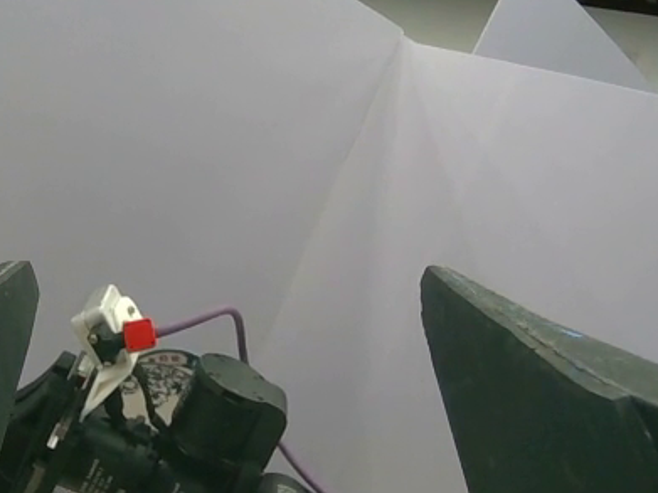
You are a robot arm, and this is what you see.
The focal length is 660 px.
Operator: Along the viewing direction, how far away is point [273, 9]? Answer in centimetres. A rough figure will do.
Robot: About 96 cm.
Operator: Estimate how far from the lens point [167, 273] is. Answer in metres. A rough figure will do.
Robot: Around 1.01 m.
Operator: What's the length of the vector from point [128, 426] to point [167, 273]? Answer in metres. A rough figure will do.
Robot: Around 0.59 m.
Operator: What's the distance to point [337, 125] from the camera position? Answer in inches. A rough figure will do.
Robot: 45 in or so.
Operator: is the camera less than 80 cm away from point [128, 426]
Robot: Yep
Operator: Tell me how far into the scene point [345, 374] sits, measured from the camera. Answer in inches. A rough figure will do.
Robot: Estimated at 44 in.
